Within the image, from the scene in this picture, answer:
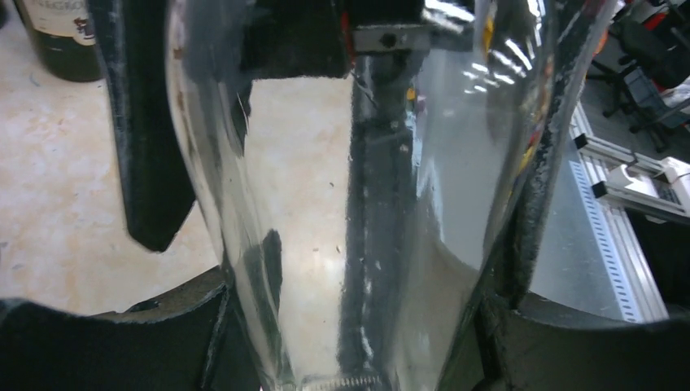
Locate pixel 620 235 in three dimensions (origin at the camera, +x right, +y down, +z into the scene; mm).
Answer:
(573, 84, 738)

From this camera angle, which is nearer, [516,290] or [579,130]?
[516,290]

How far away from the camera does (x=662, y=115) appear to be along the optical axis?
4.987 meters

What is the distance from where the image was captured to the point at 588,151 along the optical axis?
2.781ft

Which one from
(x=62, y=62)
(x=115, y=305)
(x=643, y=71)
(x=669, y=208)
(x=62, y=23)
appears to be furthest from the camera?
(x=643, y=71)

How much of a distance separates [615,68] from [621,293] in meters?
6.574

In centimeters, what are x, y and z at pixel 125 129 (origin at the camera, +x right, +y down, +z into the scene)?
(-5.3, -1.6, 8.3)

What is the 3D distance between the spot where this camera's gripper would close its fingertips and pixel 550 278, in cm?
57.0

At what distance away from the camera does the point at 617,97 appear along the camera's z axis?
522.8 centimetres

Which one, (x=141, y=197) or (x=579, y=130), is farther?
(x=579, y=130)

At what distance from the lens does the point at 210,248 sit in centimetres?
36.9

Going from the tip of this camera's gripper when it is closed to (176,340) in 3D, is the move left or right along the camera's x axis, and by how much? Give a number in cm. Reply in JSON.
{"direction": "left", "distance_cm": 2.8}

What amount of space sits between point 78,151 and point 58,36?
11.3 centimetres

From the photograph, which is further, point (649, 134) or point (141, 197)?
point (649, 134)

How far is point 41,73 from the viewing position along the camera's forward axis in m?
0.384

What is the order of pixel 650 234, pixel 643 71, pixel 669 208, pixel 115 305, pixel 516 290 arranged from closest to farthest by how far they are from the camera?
pixel 516 290
pixel 115 305
pixel 669 208
pixel 650 234
pixel 643 71

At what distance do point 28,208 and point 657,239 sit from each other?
1.302 meters

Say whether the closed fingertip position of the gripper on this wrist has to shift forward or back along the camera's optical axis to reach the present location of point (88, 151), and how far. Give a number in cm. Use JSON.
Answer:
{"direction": "forward", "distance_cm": 21.6}

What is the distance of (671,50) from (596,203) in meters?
5.958

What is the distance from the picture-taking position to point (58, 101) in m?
0.377

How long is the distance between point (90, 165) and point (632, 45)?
21.366 feet

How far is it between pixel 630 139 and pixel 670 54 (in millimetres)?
1361

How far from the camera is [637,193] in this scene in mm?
801

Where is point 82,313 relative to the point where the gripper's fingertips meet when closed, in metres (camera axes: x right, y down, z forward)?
(-0.233, 0.083, 0.152)

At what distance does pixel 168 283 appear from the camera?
0.338 metres

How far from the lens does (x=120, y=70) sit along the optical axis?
7.8 centimetres

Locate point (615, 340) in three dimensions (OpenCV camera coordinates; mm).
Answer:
(34, 19, 45)
